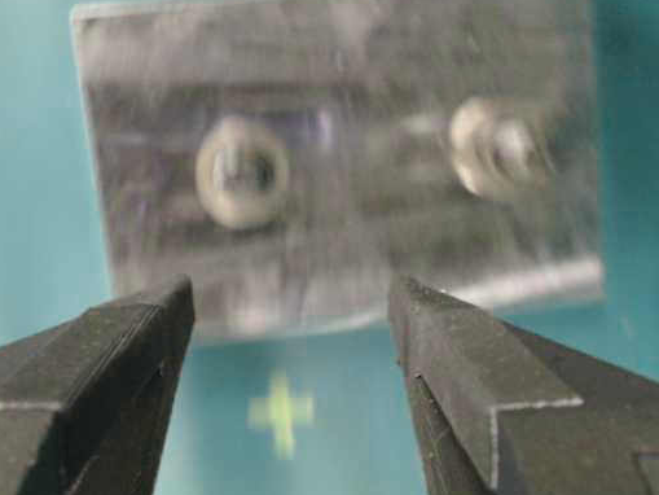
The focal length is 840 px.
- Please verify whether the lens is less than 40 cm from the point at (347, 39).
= yes
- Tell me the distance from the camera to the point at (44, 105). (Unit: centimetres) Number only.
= 27.0
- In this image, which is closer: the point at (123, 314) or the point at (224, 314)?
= point at (123, 314)
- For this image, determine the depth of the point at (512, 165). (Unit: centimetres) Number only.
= 25.9
